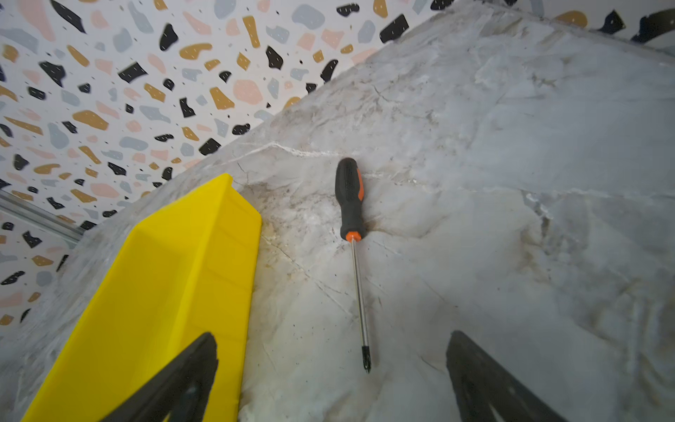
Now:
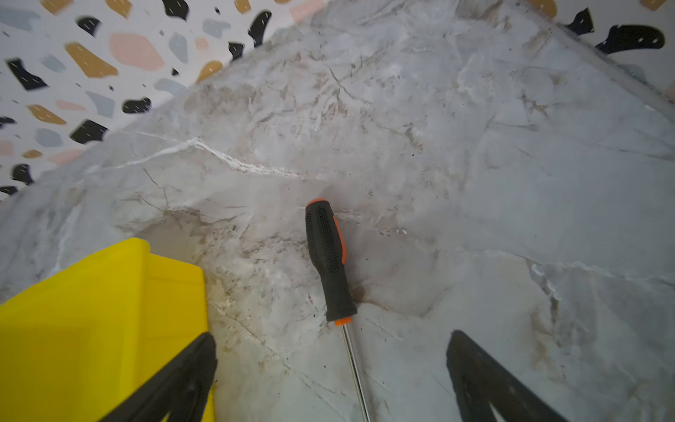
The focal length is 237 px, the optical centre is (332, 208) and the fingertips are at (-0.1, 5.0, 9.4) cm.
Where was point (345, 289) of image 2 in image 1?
[358, 217]
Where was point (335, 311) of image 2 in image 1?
[347, 228]
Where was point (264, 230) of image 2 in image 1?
[308, 190]
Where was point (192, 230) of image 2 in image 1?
[260, 195]
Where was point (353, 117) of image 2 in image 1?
[386, 113]
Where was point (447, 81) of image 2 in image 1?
[466, 78]
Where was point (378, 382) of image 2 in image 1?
[376, 285]
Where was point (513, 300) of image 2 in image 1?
[504, 221]
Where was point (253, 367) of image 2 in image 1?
[283, 276]
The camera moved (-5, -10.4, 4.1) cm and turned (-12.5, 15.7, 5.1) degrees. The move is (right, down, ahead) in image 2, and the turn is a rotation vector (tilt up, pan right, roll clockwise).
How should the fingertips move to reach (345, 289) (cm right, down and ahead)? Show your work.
Match in image 1: (358, 217)
Lens distortion: small
Without the rotation = (358, 217) rotated by (12.5, -15.7, -5.1) degrees = (291, 165)
Parallax in y = 165 − 289 = -124 px
Pixels from centre = 165 − 208 = -43 px
Depth = (focal length × move down − pixels from centre × move ahead) ÷ parallax = (237 × (-10.4) − (-43) × 4.1) ÷ (-124) = (-2464.8 − (-176.3)) ÷ (-124) = -2288.5 ÷ (-124) = 18.5 cm
Right of the camera ≈ 1.0 cm
Down from the camera ≈ 5.9 cm
From the fingertips = (right, down, depth) − fingertips = (1.0, 5.9, 18.5) − (-0.1, 5.0, 9.4) = (1.1, 0.9, 9.1) cm
Would the fingertips close on that exact spot? no
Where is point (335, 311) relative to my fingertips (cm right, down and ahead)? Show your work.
Match in image 1: (347, 228)
Lens distortion: small
Without the rotation = (347, 228) rotated by (12.5, -15.7, -5.1) degrees = (280, 177)
Parallax in y = 177 − 311 = -134 px
Pixels from centre = 177 − 208 = -31 px
Depth = (focal length × move down − pixels from centre × move ahead) ÷ parallax = (237 × (-10.4) − (-31) × 4.1) ÷ (-134) = (-2464.8 − (-127.1)) ÷ (-134) = -2337.7 ÷ (-134) = 17.4 cm
Right of the camera ≈ 0.3 cm
Down from the camera ≈ 7.0 cm
From the fingertips = (right, down, depth) − fingertips = (0.3, 7.0, 17.4) − (-0.1, 5.0, 9.4) = (0.4, 2.0, 8.0) cm
Would the fingertips close on that exact spot? no
